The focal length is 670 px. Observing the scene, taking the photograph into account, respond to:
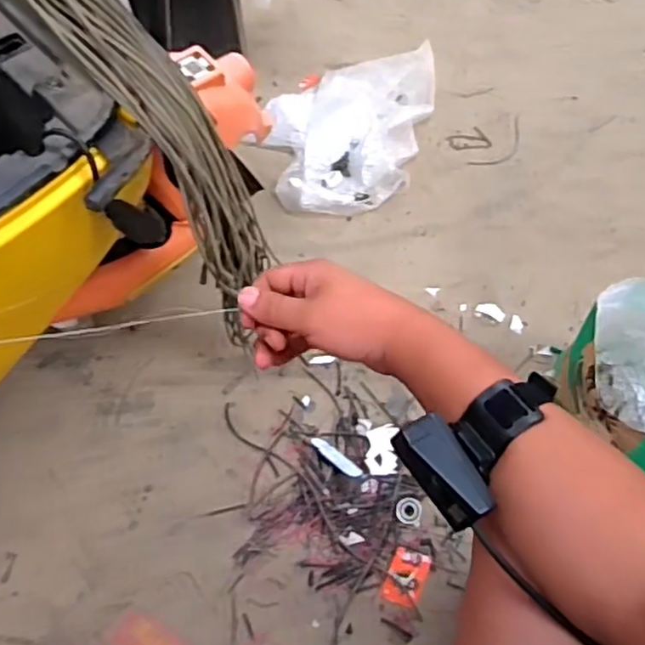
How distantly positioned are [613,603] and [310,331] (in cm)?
24.7

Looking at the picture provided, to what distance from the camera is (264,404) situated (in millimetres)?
1049

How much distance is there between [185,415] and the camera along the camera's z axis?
1.050 m

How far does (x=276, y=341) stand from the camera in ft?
1.599

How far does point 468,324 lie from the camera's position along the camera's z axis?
1108 mm

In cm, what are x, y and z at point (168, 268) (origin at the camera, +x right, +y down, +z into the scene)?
(-21.7, -7.8, 97.6)

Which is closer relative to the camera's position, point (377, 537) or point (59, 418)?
point (377, 537)

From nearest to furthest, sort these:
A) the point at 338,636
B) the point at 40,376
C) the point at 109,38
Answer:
the point at 109,38
the point at 338,636
the point at 40,376

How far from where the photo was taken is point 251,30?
58.70 inches

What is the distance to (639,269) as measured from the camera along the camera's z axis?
1.132 meters

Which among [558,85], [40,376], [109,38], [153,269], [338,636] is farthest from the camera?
[558,85]

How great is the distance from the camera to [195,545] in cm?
93.8

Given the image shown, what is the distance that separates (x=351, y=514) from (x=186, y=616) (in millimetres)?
246

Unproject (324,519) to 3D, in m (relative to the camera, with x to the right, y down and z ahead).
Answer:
(0.004, 0.275, 0.947)

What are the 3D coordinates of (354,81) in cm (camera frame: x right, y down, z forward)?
(7.1, -52.3, 143.4)

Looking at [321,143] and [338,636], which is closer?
[338,636]

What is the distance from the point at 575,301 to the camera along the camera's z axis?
1107 mm

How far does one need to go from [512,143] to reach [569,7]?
503 millimetres

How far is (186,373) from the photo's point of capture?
110.0 centimetres

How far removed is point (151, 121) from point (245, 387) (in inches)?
20.90

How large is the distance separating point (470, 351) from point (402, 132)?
3.242 feet

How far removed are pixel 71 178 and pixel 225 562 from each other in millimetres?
557
